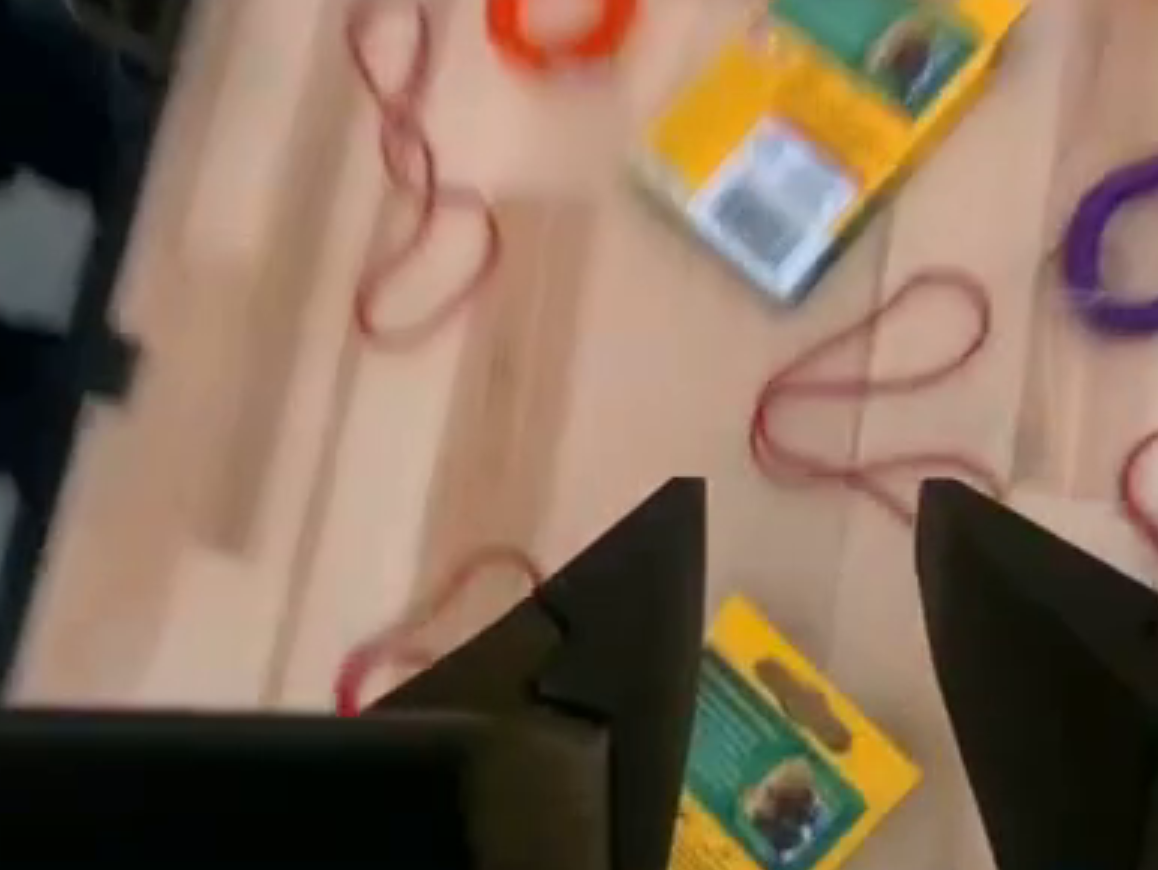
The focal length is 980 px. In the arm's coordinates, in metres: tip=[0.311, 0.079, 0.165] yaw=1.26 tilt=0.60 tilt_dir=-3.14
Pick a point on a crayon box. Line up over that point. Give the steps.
Crayon box: at (781, 772)
Going straight down, the gripper lands at: (886, 541)
Error right in the image ≈ -0.029 m
Error up in the image ≈ -0.063 m
Image right, in the arm's axes = (cos(yaw), sin(yaw)) = (cos(1.26), sin(1.26)) = (0.306, 0.952)
Image up, in the arm's axes = (-sin(yaw), cos(yaw)) = (-0.952, 0.306)
Move = error right × image right + error up × image up = -0.029 × (0.306, 0.952) + (-0.063) × (-0.952, 0.306) = (0.051, -0.047) m
New position = tip + move = (0.311, 0.079) + (0.051, -0.047) = (0.362, 0.032) m
Distance to move = √(0.051² + (-0.047)²) = 0.069 m
Already lined up (within 0.02 m)? 0.069 ≥ 0.02, so no
